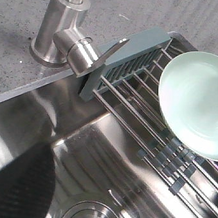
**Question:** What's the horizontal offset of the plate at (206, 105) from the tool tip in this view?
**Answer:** Right by 91 mm.

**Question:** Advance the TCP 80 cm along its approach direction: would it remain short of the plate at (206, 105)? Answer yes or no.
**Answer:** No.

